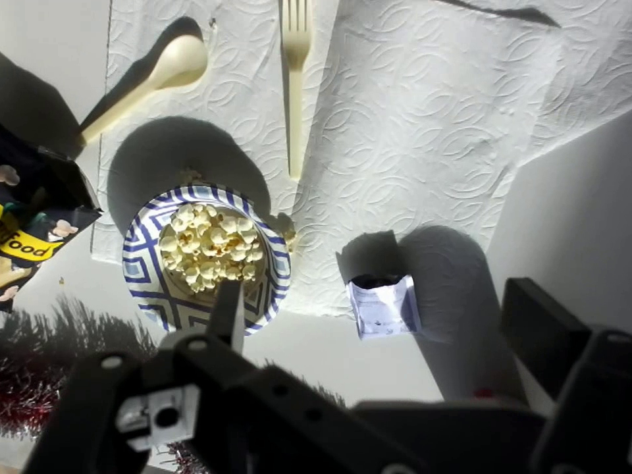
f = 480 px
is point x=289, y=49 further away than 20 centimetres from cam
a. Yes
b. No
a. Yes
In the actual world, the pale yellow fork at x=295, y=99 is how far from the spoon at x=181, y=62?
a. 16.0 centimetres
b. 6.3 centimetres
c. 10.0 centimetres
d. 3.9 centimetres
c. 10.0 centimetres
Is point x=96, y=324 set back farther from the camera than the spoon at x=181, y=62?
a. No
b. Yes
b. Yes
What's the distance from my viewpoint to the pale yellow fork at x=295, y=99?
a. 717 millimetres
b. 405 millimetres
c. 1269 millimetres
b. 405 millimetres
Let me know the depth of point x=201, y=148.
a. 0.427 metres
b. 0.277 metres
a. 0.427 metres
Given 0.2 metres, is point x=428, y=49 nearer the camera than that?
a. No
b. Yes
a. No
